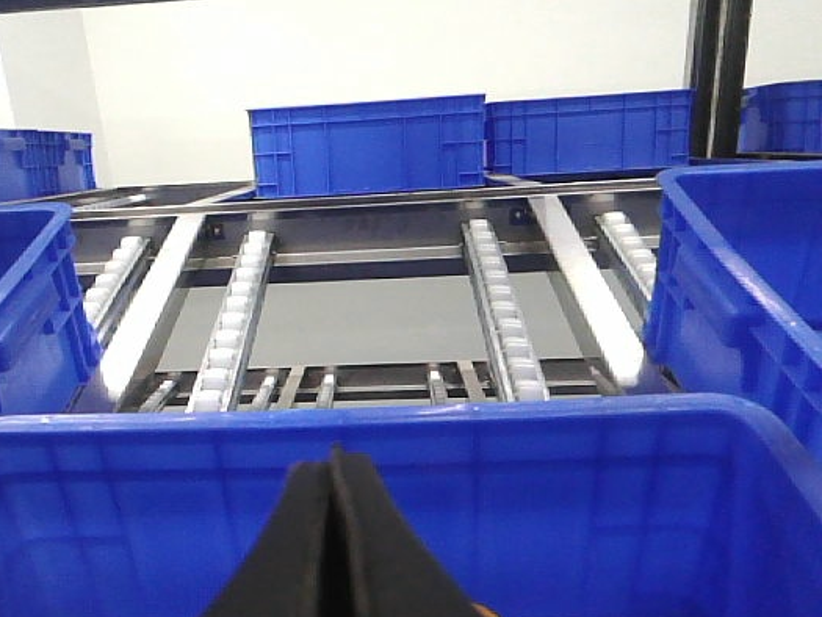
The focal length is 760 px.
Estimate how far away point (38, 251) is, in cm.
61.5
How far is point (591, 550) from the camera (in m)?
0.433
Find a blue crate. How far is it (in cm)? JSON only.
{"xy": [395, 144], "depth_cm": 130.5}
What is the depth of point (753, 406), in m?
0.382
